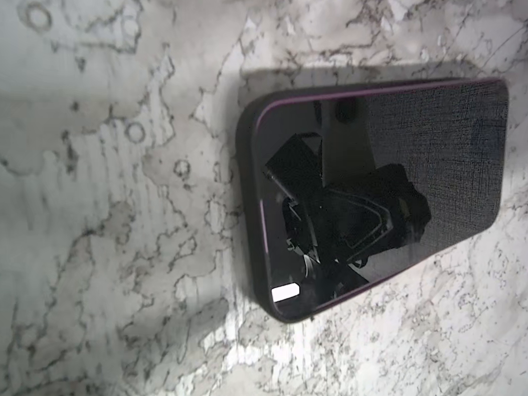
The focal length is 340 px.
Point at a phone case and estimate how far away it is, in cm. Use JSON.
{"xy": [247, 196], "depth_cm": 10.9}
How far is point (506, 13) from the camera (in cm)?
18.7
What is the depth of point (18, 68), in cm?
7.8
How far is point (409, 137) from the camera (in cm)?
13.7
